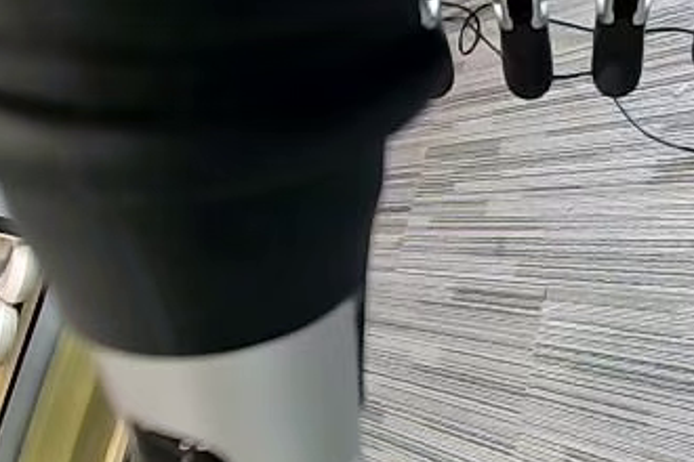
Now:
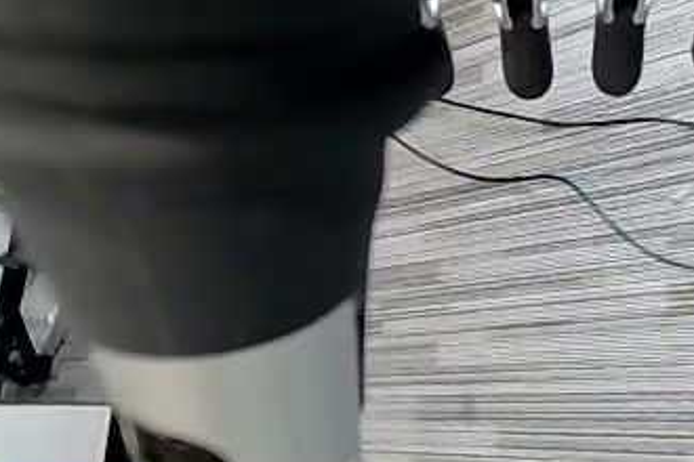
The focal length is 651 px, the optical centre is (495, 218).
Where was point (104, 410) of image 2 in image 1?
hidden
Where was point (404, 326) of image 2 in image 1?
[468, 186]
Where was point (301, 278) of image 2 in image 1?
on the gripper
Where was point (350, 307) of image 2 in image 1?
on the gripper
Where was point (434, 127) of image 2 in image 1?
hidden
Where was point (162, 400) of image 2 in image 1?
on the gripper
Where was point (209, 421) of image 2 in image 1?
on the gripper
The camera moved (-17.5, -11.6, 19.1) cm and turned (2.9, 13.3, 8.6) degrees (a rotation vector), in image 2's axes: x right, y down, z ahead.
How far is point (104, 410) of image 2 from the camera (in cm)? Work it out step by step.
In image 1: hidden, so can't triangulate
Depth by eye ≈ 104.5 cm
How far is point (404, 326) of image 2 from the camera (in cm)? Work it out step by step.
In image 1: (468, 186)
Lens distortion: small
Without the rotation = (468, 186) rotated by (-2.9, -13.3, -8.6) degrees = (311, 235)
Shift in x = 311 - 404 = -93 px
Pixels from centre = 311 - 495 = -184 px
Depth = (focal length · move right - pixels from centre · move ahead) / shift = (651 · (-17.5) - (-184) · 19.1) / (-93) = (-11392.5 - (-3514.4)) / (-93) = -7878.1 / (-93) = 84.7 cm
